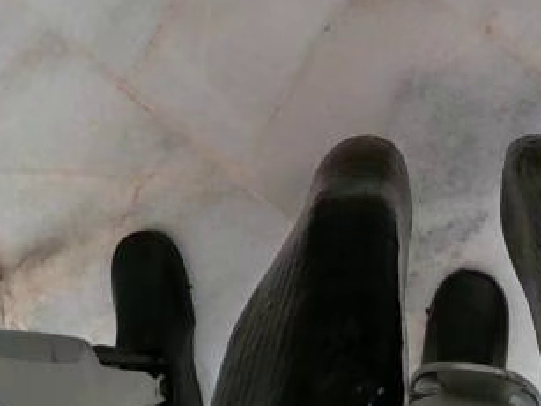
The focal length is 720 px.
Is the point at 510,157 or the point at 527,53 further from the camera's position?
the point at 527,53

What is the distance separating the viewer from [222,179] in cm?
70.3

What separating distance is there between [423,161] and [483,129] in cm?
6.3

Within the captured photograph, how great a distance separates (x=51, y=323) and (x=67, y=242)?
78 mm

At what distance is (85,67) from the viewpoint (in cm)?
74.3

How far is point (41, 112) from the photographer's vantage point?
2.474ft

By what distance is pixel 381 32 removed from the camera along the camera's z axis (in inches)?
26.16

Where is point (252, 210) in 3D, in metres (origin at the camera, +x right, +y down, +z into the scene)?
(-0.014, 0.007, 0.695)

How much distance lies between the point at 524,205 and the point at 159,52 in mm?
669

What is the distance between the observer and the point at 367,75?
66.8 cm

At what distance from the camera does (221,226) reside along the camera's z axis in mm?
703

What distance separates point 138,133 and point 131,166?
0.110 ft

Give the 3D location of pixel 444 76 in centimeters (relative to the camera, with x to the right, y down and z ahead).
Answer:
(16.5, -11.8, 64.9)

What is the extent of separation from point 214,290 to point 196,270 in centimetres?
2.5

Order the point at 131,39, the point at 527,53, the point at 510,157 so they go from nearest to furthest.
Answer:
the point at 510,157, the point at 527,53, the point at 131,39

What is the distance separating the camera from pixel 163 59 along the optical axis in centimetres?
72.1

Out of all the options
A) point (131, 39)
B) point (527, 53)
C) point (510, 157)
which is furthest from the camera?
point (131, 39)

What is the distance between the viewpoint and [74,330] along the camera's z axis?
2.436 feet

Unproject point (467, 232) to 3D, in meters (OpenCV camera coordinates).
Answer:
(0.182, 0.028, 0.645)

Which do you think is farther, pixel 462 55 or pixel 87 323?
pixel 87 323

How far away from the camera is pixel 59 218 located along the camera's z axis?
747mm

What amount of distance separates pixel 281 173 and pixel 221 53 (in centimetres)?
13.4
